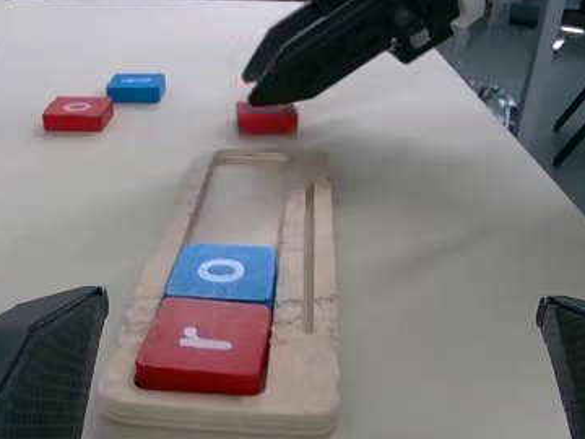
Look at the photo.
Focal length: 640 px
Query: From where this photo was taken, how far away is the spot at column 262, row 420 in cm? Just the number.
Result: 14.2
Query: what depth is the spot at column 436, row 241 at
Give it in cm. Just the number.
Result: 23.3
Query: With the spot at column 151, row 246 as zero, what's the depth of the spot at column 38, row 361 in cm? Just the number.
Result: -15.0
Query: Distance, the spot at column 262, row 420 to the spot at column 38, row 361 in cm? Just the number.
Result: 7.9
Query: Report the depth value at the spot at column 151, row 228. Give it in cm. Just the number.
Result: 23.3
